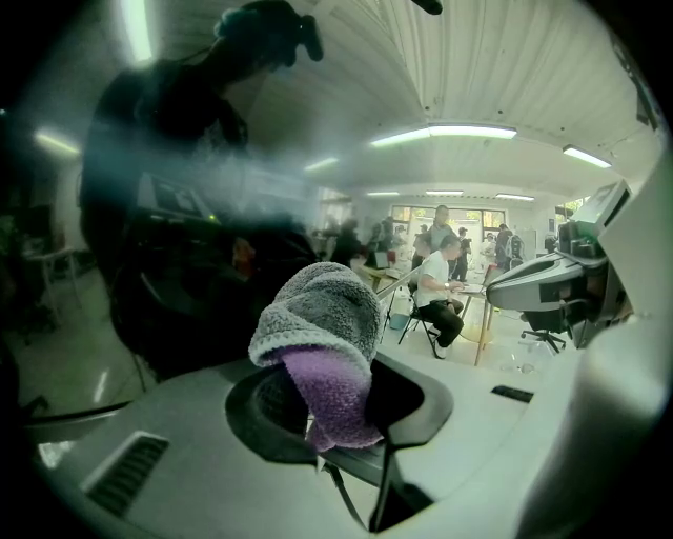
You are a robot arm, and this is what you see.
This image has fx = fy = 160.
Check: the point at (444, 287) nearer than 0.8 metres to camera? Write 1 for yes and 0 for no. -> 0
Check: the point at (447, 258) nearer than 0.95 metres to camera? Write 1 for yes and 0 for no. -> 0
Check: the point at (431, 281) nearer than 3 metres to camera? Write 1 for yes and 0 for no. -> 1
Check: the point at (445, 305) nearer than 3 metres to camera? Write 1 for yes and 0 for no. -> 1
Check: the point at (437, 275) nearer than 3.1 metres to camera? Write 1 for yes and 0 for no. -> 1
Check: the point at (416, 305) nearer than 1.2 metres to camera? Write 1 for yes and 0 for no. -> 0
